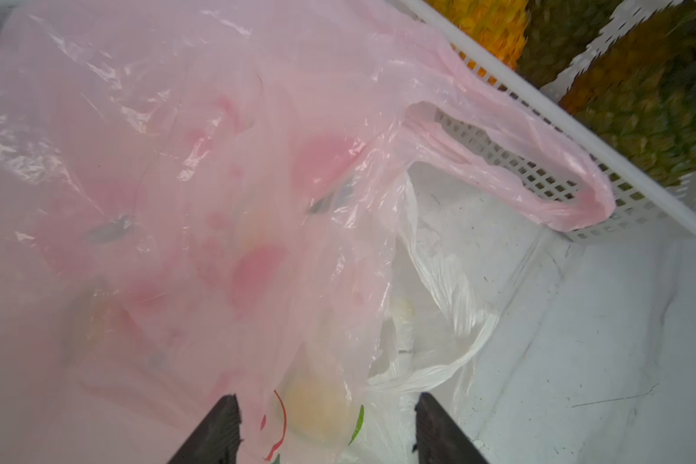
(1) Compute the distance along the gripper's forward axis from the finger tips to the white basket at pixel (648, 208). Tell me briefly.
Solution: 0.149 m from the fingertips.
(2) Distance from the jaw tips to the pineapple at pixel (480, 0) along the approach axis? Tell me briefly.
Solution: 0.245 m from the fingertips.
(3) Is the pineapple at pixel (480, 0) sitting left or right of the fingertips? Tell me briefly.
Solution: Right, judging by the image.
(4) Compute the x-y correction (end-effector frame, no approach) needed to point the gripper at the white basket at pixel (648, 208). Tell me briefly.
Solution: Move the gripper 0.255 m right and 0.004 m up.
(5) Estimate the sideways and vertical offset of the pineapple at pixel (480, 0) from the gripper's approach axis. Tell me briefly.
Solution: It's 0.140 m right and 0.142 m up.
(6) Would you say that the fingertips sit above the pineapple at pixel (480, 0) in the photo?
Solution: No.
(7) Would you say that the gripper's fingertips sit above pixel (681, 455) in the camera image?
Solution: Yes.
